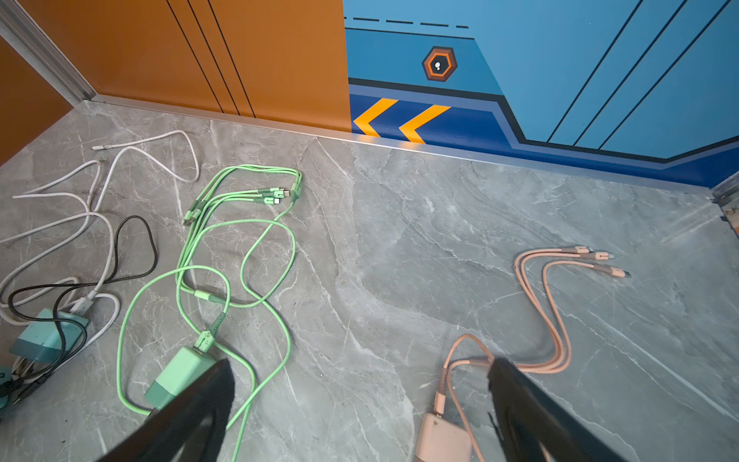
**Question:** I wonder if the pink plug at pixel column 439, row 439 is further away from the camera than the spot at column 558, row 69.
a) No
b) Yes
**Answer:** a) No

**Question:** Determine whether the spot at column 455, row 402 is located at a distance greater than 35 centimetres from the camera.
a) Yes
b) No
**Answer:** b) No

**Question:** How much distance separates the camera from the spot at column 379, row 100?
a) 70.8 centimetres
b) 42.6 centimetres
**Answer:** b) 42.6 centimetres

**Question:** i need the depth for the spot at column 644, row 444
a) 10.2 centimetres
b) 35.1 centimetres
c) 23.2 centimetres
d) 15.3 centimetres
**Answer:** c) 23.2 centimetres

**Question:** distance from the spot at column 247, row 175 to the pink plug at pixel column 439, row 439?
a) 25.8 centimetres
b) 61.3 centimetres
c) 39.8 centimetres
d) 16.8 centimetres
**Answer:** c) 39.8 centimetres

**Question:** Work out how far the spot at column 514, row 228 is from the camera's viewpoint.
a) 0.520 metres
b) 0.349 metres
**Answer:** b) 0.349 metres

